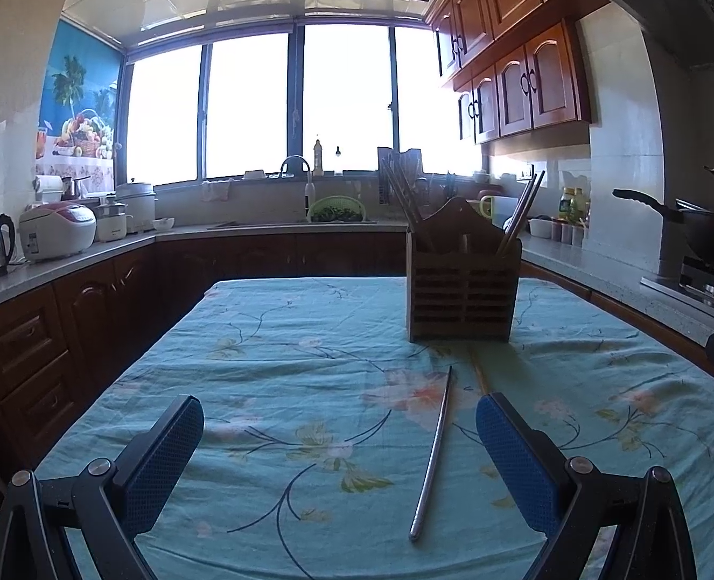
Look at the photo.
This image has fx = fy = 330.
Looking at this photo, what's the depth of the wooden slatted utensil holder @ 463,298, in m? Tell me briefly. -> Looks like 0.385 m.
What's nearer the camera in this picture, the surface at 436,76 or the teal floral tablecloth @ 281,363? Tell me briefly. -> It's the teal floral tablecloth @ 281,363.
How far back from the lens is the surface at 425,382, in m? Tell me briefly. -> The camera is 0.335 m from the surface at 425,382.
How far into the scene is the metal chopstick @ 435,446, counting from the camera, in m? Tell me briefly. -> It's about 0.234 m away.
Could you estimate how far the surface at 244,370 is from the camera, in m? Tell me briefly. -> About 0.356 m.
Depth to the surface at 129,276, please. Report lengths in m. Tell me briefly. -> The depth is 1.253 m.
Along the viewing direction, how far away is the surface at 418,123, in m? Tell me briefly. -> It's roughly 2.071 m from the lens.
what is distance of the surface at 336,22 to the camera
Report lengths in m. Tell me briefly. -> Looks like 1.800 m.
